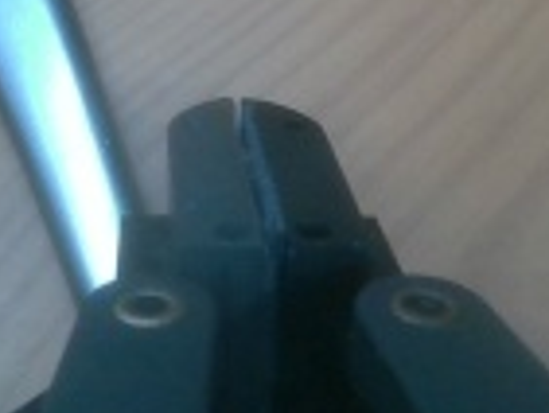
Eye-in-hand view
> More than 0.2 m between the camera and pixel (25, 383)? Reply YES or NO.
NO
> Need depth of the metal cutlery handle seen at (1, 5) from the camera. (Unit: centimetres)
Approximately 9.8 cm.
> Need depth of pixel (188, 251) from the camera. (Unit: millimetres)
Around 77 mm.
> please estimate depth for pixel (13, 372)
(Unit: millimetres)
Close to 106 mm.
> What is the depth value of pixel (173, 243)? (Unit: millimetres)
The camera is 79 mm from pixel (173, 243).
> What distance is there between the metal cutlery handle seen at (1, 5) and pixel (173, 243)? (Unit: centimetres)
I'd say 4.1 cm.
